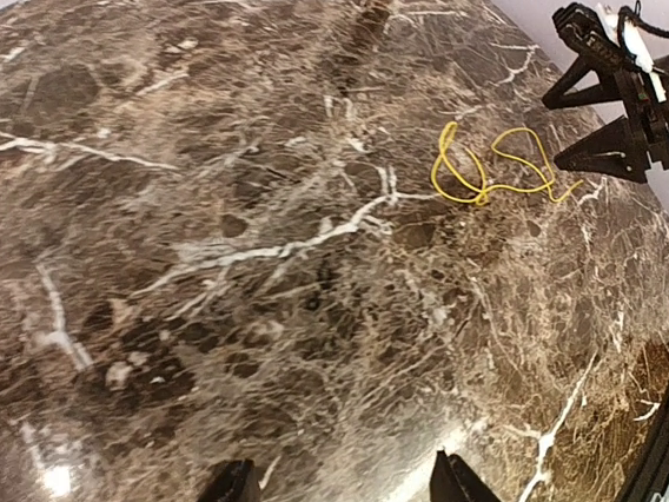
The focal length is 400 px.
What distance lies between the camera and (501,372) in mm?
259

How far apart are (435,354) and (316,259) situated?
9.8cm

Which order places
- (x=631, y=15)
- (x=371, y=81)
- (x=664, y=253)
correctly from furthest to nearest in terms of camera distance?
(x=664, y=253) > (x=371, y=81) > (x=631, y=15)

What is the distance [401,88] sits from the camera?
1.103ft

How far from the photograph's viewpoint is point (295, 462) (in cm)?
20.1

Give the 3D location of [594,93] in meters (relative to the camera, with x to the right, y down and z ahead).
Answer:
(0.232, -0.143, 0.292)

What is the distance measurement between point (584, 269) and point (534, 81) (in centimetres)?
24.4

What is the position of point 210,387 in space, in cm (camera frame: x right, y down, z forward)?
(-6.8, 7.3, 20.4)

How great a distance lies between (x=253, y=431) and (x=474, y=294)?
0.176 meters

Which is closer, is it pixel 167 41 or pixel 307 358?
pixel 307 358

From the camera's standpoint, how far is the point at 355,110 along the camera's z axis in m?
0.309

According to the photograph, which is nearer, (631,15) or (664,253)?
(631,15)

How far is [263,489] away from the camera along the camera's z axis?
0.622 feet

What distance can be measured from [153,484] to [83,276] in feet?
0.405

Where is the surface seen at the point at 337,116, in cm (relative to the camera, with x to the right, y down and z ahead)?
(0.2, -10.4, 30.1)

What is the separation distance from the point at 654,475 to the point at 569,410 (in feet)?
0.531

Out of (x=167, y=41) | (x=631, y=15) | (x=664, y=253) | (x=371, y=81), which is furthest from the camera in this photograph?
(x=664, y=253)

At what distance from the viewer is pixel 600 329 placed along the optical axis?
30.6 cm

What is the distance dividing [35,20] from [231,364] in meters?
0.350

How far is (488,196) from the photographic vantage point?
12.53 inches

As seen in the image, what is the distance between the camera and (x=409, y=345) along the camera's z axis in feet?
0.811

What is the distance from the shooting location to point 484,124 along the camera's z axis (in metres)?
0.355

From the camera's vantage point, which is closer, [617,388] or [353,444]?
[353,444]
